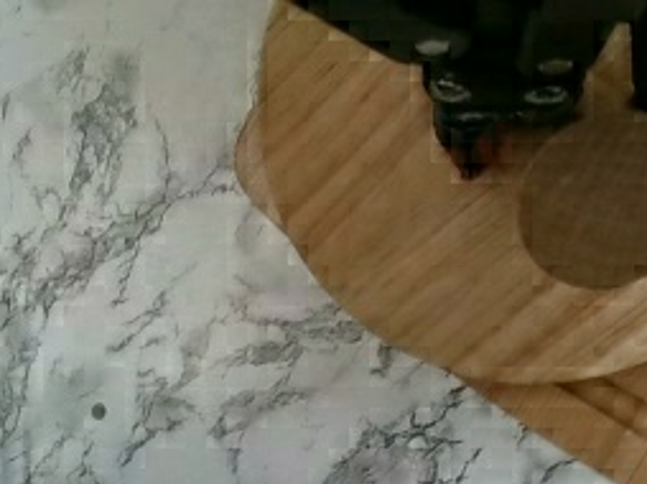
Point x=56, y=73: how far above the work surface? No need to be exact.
0 inches.

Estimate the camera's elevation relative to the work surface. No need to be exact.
10 inches.

